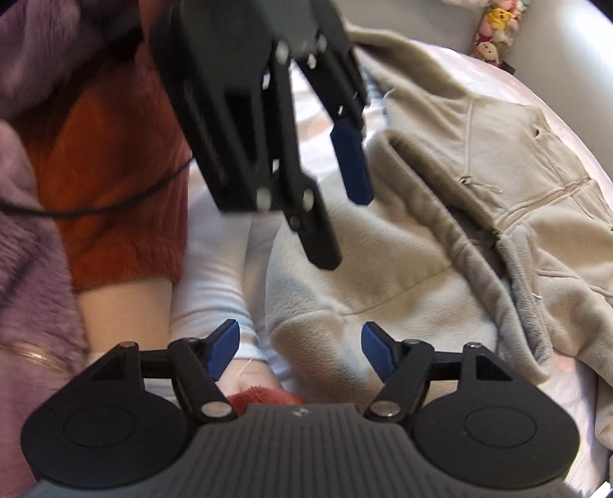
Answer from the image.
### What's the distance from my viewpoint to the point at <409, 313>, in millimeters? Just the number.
219

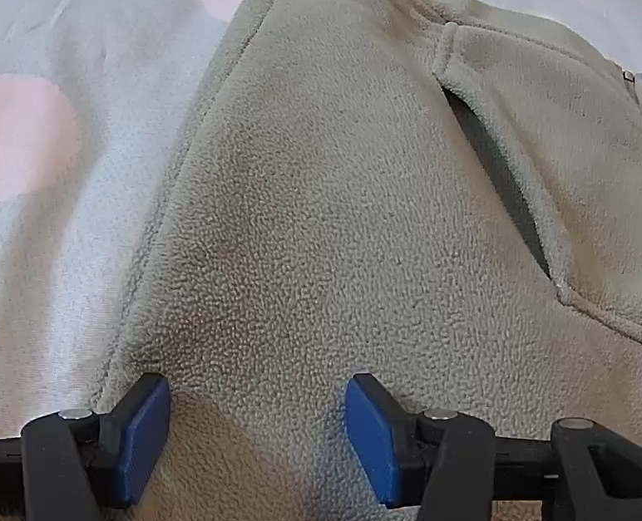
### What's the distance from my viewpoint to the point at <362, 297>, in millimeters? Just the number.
187

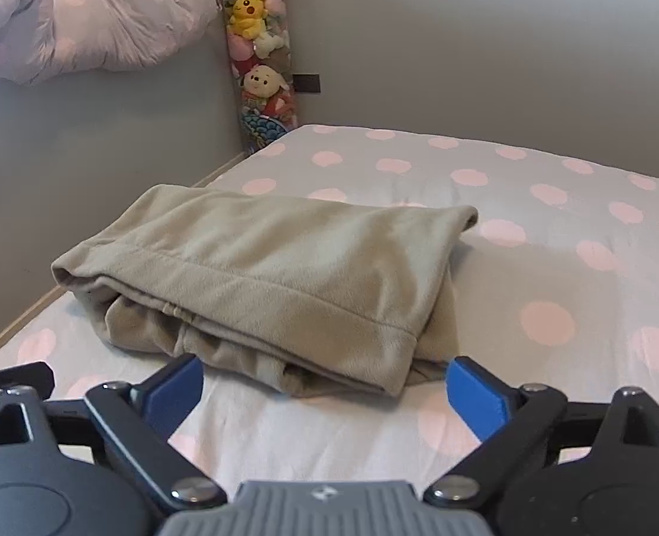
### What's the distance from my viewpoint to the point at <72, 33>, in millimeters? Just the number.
1007

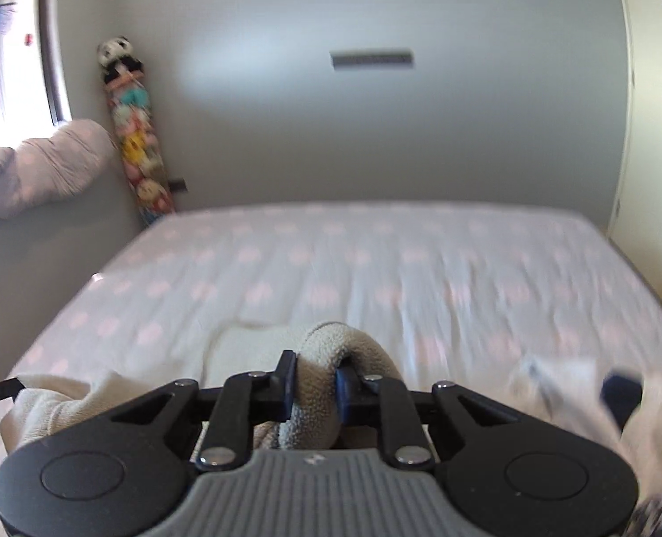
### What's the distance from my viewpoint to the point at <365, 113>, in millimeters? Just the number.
1680

